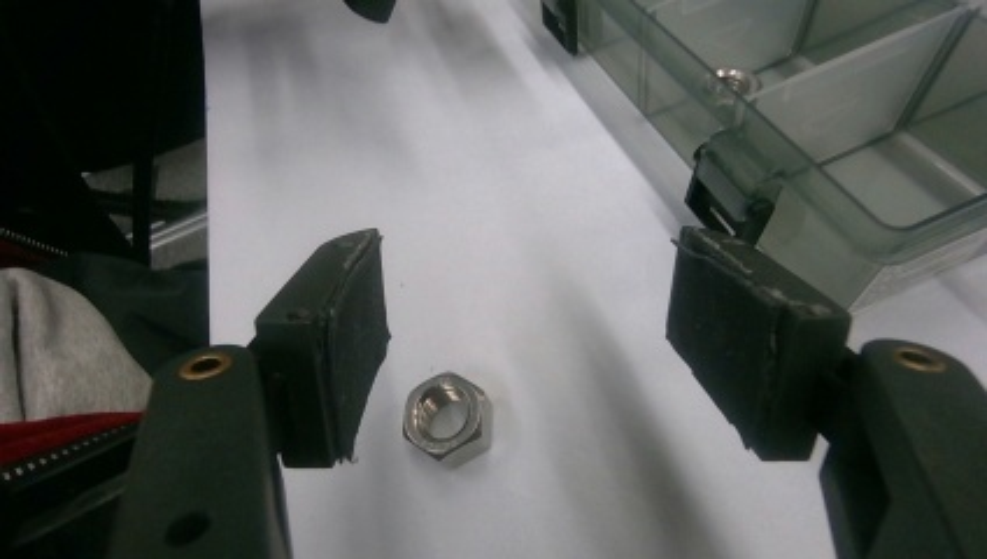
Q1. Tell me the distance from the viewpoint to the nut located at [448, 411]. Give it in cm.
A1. I'd estimate 13.9 cm.

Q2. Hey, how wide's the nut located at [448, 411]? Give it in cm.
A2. It's about 2.3 cm across.

